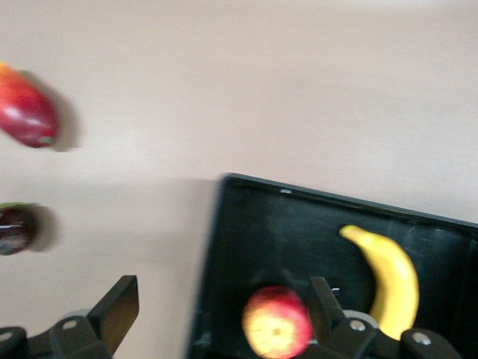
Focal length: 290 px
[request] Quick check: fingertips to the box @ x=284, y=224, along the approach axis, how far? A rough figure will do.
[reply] Approximately 20 cm.
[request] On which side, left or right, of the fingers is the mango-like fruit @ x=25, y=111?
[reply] Left.
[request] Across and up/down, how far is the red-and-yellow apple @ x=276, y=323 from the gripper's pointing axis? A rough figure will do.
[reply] Right: 5 cm / down: 10 cm.
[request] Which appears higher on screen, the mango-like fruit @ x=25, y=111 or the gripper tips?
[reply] The mango-like fruit @ x=25, y=111.
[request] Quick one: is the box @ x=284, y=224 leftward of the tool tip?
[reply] No.
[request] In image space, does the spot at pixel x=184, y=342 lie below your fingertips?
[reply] Yes.
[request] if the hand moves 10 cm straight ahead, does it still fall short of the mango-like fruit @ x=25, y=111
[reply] Yes.
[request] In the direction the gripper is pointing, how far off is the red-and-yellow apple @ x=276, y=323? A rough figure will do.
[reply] Approximately 13 cm.
